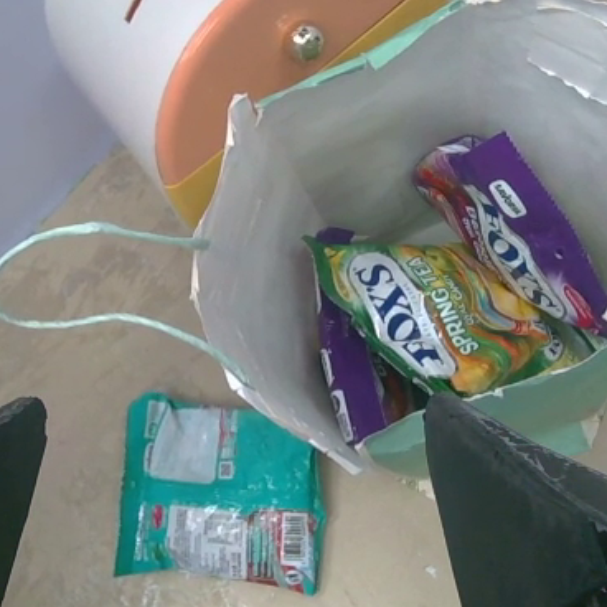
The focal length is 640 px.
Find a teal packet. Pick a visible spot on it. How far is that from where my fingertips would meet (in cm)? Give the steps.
Where the fingertips would meet: at (233, 410), depth: about 14.8 cm
Teal packet: at (221, 495), depth: about 45.4 cm
Ahead = object depth - fingertip depth = 45.4 - 14.8 = 30.6 cm
Right of the fingertips: about -2.5 cm
Down from the fingertips: about 11.2 cm
Distance = sqrt(ahead^2 + right^2 + down^2) = sqrt(30.6^2 + (-2.5)^2 + 11.2^2) = 32.7 cm
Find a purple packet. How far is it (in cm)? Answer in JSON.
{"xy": [371, 395], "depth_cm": 35.7}
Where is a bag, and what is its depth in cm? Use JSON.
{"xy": [563, 70], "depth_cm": 29.7}
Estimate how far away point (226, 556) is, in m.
0.443
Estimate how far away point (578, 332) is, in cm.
35.8
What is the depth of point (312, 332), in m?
0.397
